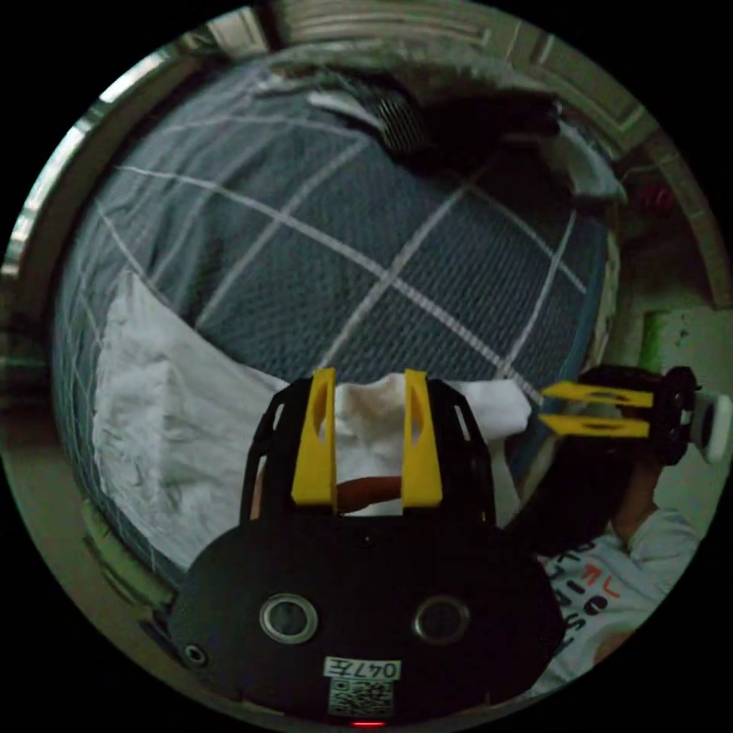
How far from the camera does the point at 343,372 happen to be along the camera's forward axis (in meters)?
0.190

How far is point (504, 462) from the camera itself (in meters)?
0.180

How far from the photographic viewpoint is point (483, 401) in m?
0.179

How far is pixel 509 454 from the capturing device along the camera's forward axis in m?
0.180

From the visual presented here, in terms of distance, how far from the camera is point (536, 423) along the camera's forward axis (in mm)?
182
